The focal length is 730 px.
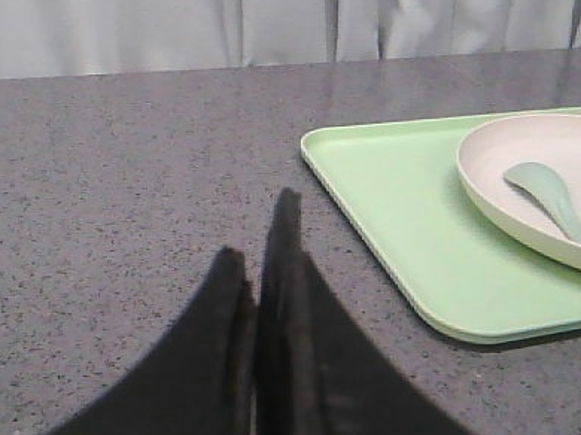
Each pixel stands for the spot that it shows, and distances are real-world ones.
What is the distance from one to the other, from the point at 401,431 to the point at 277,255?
5.2cm

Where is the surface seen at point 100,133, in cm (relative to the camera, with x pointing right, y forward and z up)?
(-16.2, 61.4, 7.1)

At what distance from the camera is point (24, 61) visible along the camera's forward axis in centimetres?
71.6

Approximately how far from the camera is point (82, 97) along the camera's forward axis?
685mm

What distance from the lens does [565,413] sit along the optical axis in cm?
36.7

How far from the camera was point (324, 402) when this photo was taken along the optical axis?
7.8 centimetres

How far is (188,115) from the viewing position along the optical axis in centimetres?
65.9

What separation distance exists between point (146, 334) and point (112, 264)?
7.0 centimetres

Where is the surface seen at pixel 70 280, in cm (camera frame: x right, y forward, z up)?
(-12.9, 43.4, -3.7)

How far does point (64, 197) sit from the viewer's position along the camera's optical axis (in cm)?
51.9

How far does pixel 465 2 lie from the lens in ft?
2.748

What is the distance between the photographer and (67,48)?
72.2 centimetres

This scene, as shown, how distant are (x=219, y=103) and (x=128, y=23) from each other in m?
0.138

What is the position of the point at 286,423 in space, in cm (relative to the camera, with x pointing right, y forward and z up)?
(0.0, 8.5, -2.3)

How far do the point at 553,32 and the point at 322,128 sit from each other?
1.451ft

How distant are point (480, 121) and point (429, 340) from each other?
305 mm

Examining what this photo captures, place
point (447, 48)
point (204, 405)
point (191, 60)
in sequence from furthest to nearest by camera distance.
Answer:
1. point (447, 48)
2. point (191, 60)
3. point (204, 405)

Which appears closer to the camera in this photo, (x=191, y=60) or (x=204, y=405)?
(x=204, y=405)

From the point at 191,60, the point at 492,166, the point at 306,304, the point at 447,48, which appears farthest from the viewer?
the point at 447,48

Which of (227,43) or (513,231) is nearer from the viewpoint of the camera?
(513,231)

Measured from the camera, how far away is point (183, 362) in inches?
3.33

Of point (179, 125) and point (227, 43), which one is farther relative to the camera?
point (227, 43)

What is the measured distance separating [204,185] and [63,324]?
0.574ft
